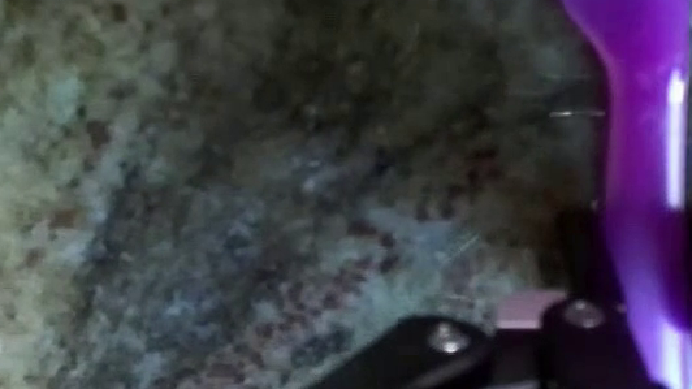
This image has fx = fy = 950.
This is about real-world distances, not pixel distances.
Measured point to point, point (626, 376) and point (484, 247) are 6.7 cm apart.
Measured in 3D, the distance from point (556, 113) to point (314, 182) is 4.4 cm.
The z-distance from the camera to point (314, 182) is 16.8 cm.
The estimated depth of point (250, 241) from the camera is 17.3 cm.
The straight-line distance between point (288, 198) and point (250, 241) is 1.1 cm.
The picture puts point (484, 247) at a depth of 16.9 cm.
